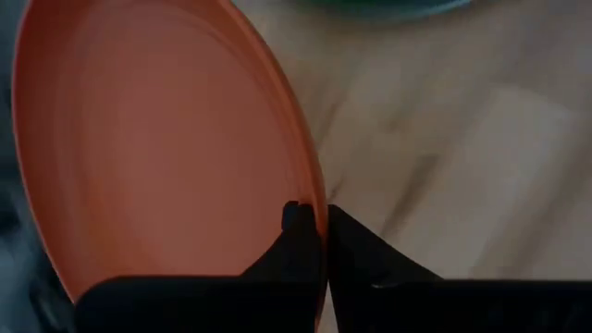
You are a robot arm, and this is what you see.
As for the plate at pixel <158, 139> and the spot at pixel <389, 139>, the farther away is the spot at pixel <389, 139>.
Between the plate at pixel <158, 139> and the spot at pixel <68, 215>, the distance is 3.2 inches.
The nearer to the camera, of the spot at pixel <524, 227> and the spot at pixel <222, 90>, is the spot at pixel <222, 90>.
